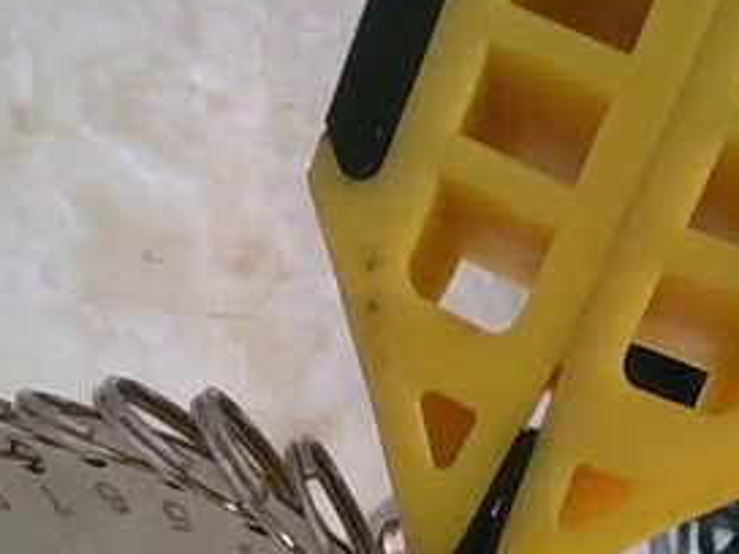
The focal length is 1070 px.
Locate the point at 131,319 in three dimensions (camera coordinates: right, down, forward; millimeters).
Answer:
(-71, 13, 329)

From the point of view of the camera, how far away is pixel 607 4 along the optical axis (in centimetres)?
8.9

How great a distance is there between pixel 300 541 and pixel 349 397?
25.4 cm

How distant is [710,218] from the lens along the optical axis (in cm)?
8.9

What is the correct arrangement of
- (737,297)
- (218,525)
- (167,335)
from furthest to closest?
(167,335), (218,525), (737,297)

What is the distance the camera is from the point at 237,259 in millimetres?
367

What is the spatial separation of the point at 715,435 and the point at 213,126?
0.327 meters

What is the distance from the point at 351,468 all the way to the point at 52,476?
0.235 m

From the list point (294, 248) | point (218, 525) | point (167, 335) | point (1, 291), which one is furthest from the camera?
point (294, 248)

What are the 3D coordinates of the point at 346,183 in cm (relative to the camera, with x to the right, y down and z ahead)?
(-0.2, -0.8, 8.9)

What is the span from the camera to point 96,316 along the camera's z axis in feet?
1.059

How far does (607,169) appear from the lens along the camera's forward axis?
0.083 m

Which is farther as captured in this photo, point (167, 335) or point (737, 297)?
point (167, 335)

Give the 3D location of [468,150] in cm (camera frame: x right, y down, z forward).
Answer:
(0.8, -1.0, 8.6)

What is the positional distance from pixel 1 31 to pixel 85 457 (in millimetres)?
279

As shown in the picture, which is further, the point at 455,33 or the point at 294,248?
the point at 294,248

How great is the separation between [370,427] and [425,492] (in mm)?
273

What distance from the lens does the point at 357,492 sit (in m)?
0.344

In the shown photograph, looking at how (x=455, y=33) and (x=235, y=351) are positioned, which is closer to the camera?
(x=455, y=33)

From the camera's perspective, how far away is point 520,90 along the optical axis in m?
0.088

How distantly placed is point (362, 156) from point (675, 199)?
2.5 cm

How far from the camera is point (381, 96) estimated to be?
0.087 metres

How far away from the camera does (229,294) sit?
0.356 meters
